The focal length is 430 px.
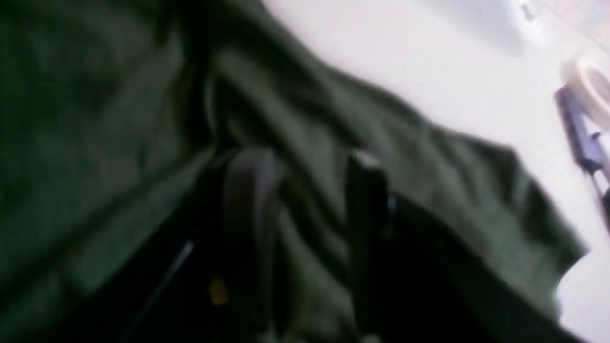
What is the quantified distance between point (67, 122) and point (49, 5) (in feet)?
0.251

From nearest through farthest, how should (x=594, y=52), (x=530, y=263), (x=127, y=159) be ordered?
(x=127, y=159)
(x=530, y=263)
(x=594, y=52)

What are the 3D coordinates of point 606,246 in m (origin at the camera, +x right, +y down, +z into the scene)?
(0.289, 0.073, 0.399)

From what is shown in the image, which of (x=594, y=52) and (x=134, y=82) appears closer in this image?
(x=134, y=82)

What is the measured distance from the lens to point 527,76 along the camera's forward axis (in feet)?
1.689

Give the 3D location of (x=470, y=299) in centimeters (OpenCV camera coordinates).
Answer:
(2.6, 2.0, 6.5)

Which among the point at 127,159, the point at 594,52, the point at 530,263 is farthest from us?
the point at 594,52

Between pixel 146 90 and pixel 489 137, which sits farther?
pixel 489 137

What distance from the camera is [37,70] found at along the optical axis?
0.703 feet

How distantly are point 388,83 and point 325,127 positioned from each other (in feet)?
0.408

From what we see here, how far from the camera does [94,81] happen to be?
22.6 centimetres

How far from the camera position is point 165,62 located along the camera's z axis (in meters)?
0.252

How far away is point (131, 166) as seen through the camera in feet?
0.686

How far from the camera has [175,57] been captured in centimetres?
25.6

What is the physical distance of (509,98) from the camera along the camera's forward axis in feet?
1.512

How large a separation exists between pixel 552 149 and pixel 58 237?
45.5cm

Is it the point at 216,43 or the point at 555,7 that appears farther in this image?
the point at 555,7

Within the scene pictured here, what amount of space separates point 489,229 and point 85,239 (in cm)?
24.9

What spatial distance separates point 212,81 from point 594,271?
0.359 m

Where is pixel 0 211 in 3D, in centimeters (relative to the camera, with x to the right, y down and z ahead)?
(-12.3, 1.6, 17.1)

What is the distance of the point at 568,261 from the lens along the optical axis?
1.049 ft

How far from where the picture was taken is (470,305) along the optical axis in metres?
0.064

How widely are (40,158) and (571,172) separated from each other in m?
0.468
